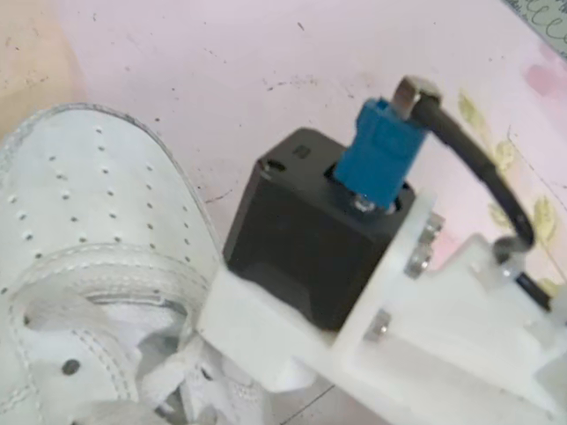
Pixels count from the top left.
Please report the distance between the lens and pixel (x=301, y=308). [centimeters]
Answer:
Depth: 12.5 centimeters.
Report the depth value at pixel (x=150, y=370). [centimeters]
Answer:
Its depth is about 14.2 centimeters.
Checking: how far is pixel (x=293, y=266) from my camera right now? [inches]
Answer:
The camera is 4.9 inches from pixel (x=293, y=266).
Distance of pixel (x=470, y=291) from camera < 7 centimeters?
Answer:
No
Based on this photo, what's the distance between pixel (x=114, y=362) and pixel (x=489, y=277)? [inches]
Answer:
About 3.5 inches, straight-line.
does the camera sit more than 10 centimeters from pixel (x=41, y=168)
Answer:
Yes
